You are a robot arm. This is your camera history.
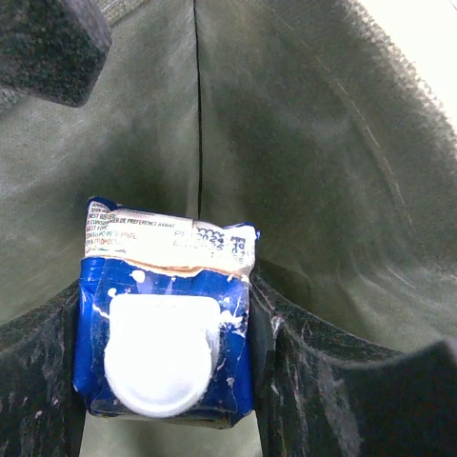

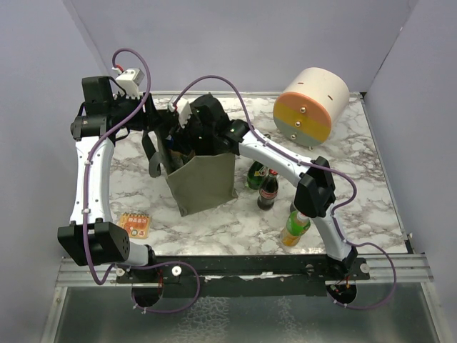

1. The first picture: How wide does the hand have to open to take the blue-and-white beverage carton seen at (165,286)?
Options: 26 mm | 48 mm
48 mm
